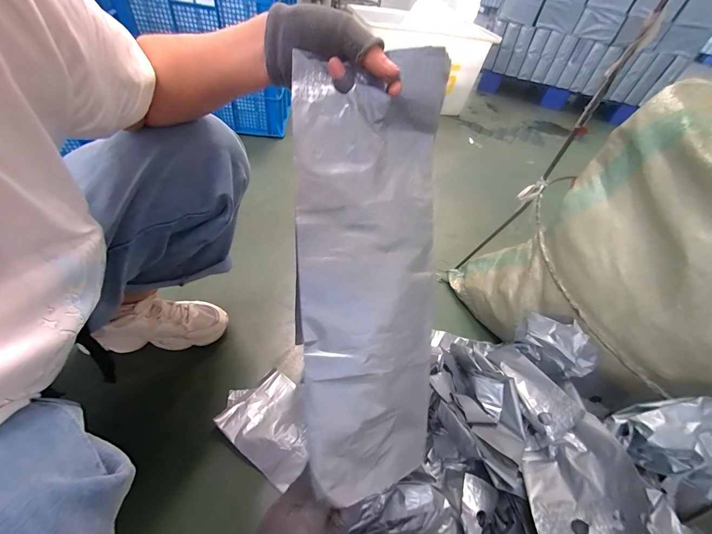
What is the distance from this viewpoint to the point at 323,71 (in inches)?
11.08

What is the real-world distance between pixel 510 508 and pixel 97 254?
0.631m

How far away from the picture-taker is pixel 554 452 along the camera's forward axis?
17.32 inches

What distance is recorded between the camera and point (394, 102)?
11.09 inches

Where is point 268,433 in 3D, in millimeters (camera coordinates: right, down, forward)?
(-156, 297, 538)

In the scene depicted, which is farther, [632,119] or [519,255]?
[519,255]

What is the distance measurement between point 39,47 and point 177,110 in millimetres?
188

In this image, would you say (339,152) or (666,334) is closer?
(339,152)

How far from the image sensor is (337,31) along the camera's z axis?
10.07 inches

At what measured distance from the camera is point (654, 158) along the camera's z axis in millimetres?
498

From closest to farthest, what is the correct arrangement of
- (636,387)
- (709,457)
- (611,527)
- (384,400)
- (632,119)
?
(384,400) → (611,527) → (709,457) → (636,387) → (632,119)

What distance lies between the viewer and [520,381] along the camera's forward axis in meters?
0.511

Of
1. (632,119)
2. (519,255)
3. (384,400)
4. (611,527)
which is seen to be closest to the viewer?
(384,400)

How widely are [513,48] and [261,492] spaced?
2.748 metres

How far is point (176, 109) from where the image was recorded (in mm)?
377

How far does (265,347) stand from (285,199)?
557mm

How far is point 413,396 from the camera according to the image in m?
0.328

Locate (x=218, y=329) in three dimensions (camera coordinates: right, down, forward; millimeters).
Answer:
(-294, 135, 647)

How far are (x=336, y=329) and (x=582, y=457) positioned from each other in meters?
0.397

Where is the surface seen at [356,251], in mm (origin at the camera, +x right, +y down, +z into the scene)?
(1, -15, 299)

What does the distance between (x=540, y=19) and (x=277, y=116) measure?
196.0cm

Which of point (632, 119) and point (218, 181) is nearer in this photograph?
point (218, 181)

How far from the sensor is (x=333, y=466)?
297 millimetres
